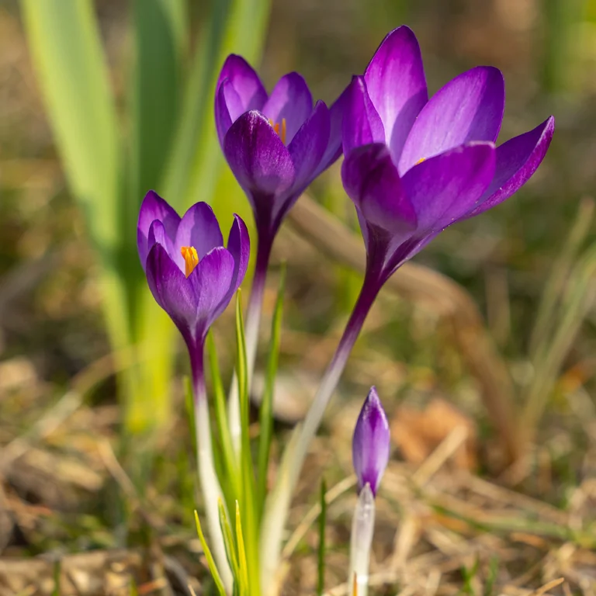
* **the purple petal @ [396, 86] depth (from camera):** 25.1 centimetres
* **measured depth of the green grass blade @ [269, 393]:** 28.3 centimetres
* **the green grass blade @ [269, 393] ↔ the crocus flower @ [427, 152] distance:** 7.6 centimetres
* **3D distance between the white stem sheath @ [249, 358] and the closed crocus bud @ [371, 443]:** 4.3 centimetres
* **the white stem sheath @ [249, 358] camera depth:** 28.1 centimetres
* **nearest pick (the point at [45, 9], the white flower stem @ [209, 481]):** the white flower stem @ [209, 481]
